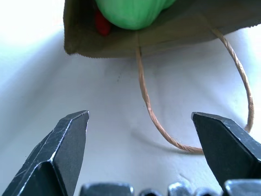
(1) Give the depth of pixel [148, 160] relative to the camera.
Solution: 12.1 centimetres
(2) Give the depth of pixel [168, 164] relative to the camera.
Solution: 11.7 centimetres
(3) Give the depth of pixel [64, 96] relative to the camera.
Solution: 17.8 centimetres
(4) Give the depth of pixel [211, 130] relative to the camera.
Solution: 8.4 centimetres
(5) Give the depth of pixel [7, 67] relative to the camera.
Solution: 22.9 centimetres
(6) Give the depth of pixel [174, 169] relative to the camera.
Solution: 11.5 centimetres
